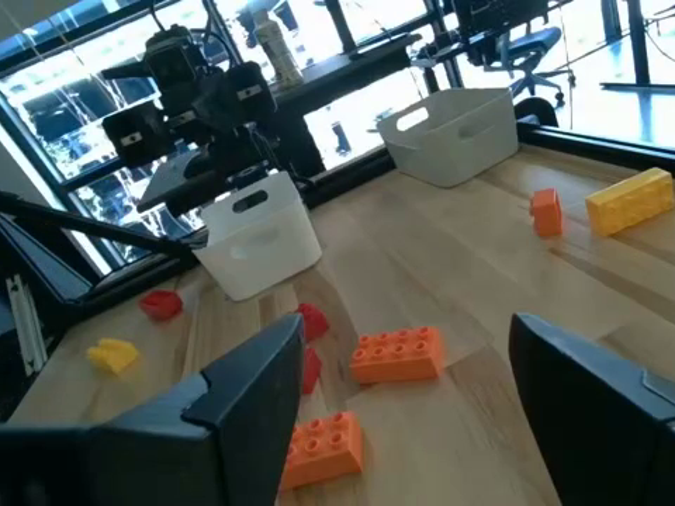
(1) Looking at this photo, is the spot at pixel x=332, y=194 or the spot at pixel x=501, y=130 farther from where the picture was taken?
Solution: spot at pixel x=332, y=194
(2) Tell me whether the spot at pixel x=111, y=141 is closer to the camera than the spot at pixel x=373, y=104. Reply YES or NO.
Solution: YES
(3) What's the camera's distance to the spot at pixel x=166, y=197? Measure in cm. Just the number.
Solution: 104.0
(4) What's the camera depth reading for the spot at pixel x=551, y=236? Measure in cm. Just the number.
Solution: 39.7
